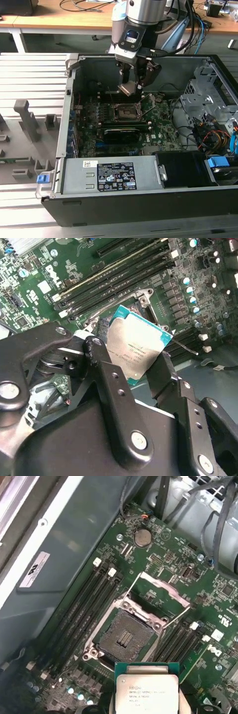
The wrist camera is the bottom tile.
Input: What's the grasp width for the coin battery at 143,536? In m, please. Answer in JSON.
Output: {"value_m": 0.02}
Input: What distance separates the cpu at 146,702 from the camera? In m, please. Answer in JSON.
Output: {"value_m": 0.14}
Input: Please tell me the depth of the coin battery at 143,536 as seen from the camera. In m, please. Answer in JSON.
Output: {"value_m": 0.26}
